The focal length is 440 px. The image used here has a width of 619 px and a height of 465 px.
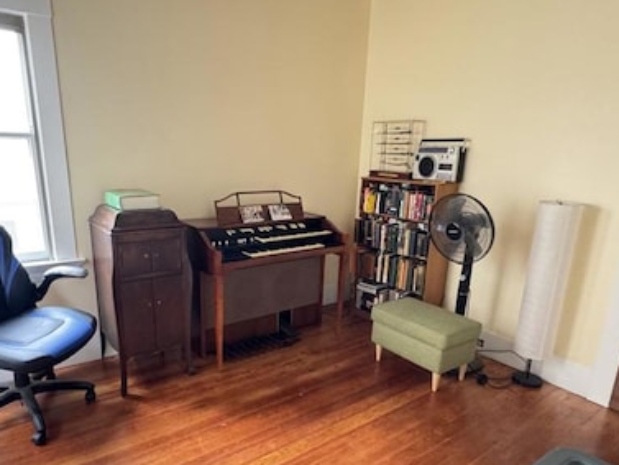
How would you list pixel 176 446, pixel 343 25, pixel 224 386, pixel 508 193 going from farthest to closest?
pixel 343 25
pixel 508 193
pixel 224 386
pixel 176 446

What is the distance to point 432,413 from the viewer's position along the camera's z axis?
2418 millimetres

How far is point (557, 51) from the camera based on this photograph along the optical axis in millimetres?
2802

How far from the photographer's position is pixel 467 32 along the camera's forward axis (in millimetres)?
3228

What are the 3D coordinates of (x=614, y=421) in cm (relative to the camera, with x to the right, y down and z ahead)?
(171, 108, 249)

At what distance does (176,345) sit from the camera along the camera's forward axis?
2.62 meters

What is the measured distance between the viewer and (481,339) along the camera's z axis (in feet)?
10.5

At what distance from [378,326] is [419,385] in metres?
0.45

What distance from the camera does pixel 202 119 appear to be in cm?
307

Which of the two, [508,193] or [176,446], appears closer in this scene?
[176,446]

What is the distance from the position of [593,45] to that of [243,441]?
287 centimetres

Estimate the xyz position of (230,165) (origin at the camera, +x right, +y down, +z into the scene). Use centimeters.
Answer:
(-60, -48, 327)

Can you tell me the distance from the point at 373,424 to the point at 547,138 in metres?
2.04

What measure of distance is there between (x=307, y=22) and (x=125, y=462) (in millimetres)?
3227

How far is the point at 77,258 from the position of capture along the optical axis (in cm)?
266

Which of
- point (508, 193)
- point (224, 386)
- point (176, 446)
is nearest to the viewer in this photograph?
point (176, 446)

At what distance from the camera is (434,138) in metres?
3.47

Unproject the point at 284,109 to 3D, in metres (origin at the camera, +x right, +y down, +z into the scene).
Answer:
(-0.21, -0.94, 3.51)

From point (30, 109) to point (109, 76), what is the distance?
0.49m

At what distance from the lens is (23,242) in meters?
2.54

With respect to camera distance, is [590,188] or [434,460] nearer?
[434,460]

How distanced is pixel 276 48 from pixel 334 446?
277cm
